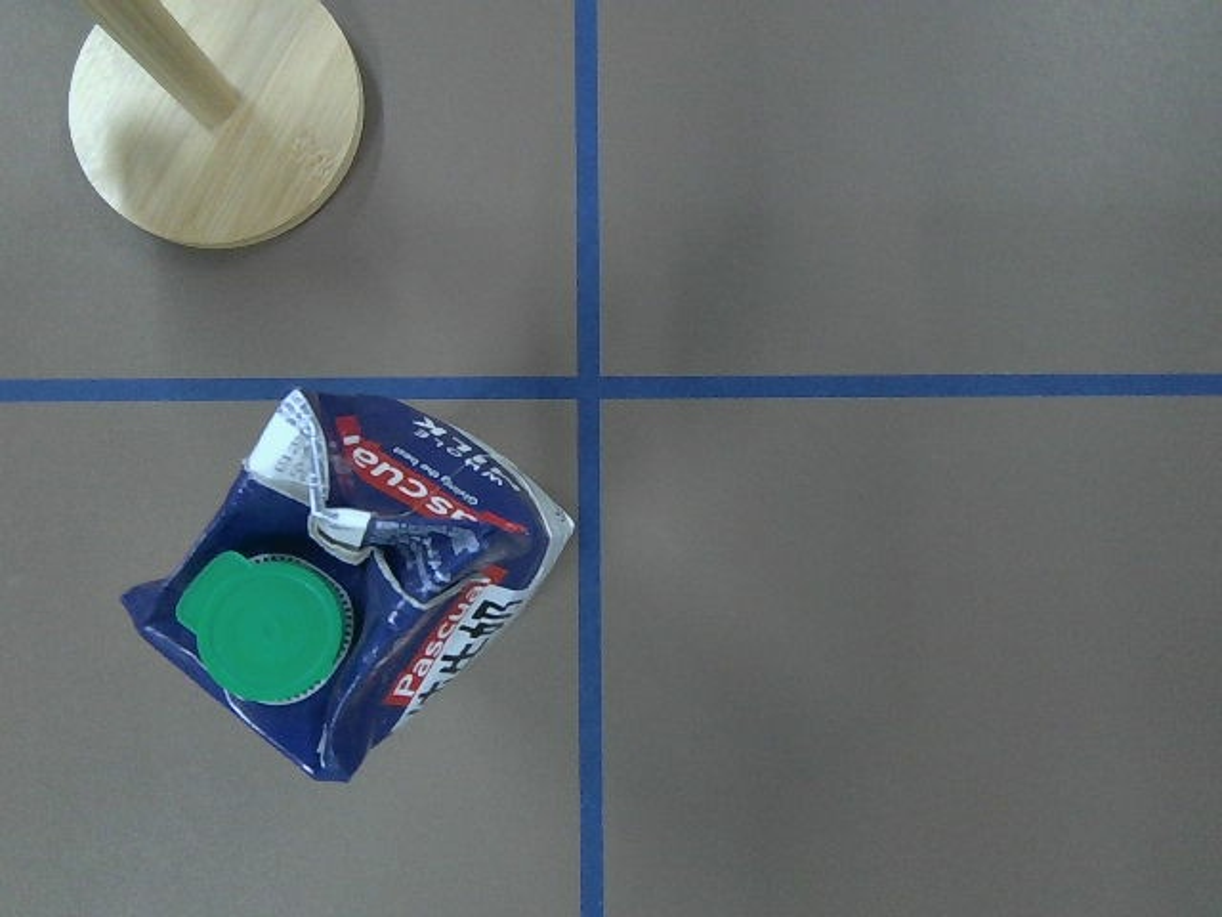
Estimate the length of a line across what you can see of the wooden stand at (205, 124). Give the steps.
Actual size ≈ 12.9 cm
Endpoints: (69, 124), (361, 124)
Apparent size = 361 - 69 = 292 px
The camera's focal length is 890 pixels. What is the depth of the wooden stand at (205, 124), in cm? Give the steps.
Distance from the camera = focal length * actual size / apparent size = 890 * 12.9 / 292 = 39.3 cm
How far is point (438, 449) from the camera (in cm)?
25.1
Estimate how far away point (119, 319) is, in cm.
39.7
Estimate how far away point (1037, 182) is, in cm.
40.4
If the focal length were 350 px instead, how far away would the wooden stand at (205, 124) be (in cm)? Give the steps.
Distance from the camera = focal length * actual size / apparent size = 350 * 12.9 / 292 = 15.5 cm
